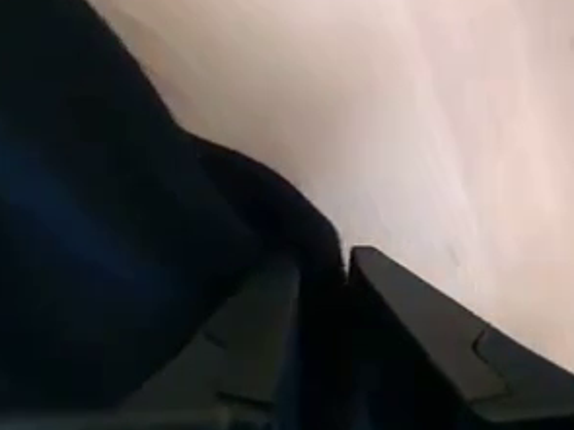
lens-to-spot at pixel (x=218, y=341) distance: 71mm
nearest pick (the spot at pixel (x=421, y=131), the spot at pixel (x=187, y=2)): the spot at pixel (x=187, y=2)
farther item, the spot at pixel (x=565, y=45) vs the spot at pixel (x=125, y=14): the spot at pixel (x=565, y=45)
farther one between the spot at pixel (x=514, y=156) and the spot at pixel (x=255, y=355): the spot at pixel (x=514, y=156)
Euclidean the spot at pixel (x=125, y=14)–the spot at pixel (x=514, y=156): 86mm
